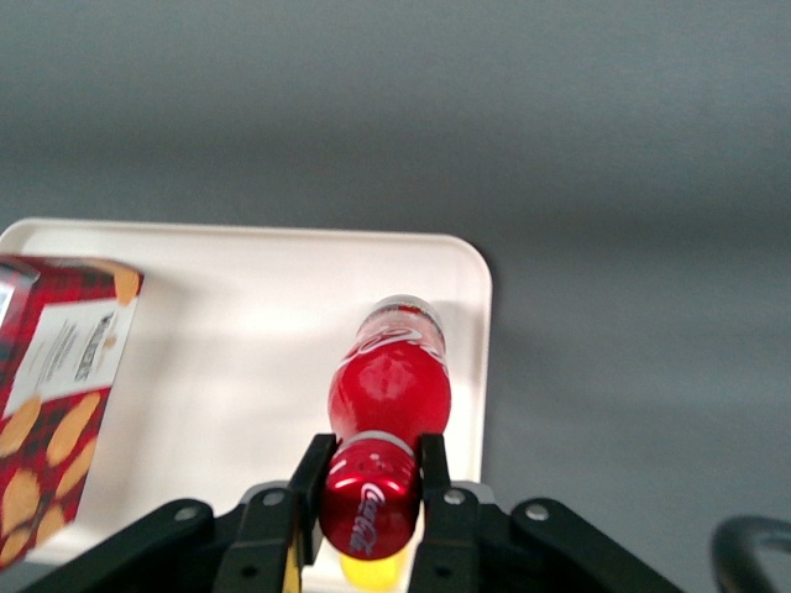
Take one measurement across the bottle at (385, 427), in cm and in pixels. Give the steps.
Physical size ≈ 4.0 cm
Edge pixels: (330, 423), (441, 432)
Size in the image = √((441 − 330)² + (432 − 423)²) = 111 px
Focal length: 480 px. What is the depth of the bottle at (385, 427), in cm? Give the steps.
Depth = focal length × physical size ÷ size in the image = 480 × 4.0 ÷ 111 = 17.3 cm
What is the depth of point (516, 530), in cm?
10.0
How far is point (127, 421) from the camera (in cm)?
36.7
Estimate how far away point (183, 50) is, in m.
0.350
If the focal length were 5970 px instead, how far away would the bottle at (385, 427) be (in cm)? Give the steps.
Depth = focal length × physical size ÷ size in the image = 5970 × 4.0 ÷ 111 = 215.1 cm
